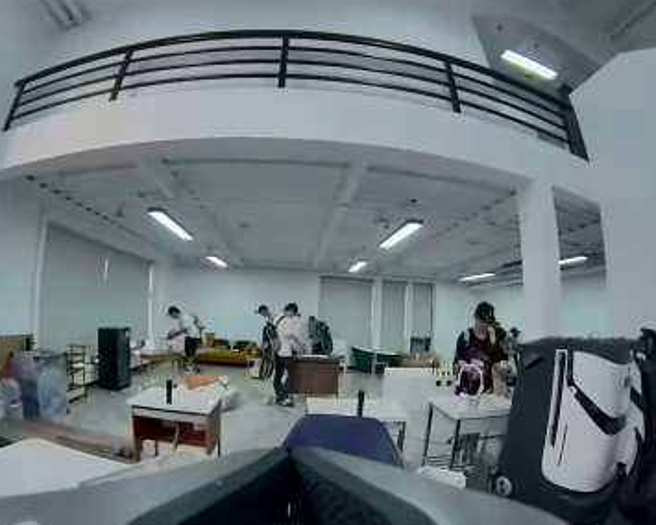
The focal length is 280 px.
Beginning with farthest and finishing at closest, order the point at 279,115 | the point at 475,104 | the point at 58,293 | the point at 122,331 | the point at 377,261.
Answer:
the point at 377,261
the point at 122,331
the point at 58,293
the point at 475,104
the point at 279,115

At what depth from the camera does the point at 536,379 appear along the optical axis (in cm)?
138.0

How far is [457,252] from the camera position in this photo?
4841mm

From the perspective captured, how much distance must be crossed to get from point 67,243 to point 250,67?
352.1cm

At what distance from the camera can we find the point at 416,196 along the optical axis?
3200 mm

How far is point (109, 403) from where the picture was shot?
2751mm

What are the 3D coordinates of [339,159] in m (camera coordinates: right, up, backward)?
(0.109, 0.933, -2.521)

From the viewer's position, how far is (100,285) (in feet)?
12.63

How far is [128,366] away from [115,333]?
0.66 metres

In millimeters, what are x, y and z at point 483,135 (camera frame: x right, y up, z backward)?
(1214, 1012, -2033)

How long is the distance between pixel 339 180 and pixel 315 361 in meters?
2.71

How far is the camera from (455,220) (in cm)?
378.3

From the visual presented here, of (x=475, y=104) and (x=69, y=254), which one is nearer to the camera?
(x=475, y=104)

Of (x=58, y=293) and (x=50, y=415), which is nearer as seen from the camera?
(x=50, y=415)

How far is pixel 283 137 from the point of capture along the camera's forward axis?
1835mm

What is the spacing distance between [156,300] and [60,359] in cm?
256.2

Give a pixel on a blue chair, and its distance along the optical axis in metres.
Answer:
(344,437), 0.751 metres

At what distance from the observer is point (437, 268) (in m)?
5.11
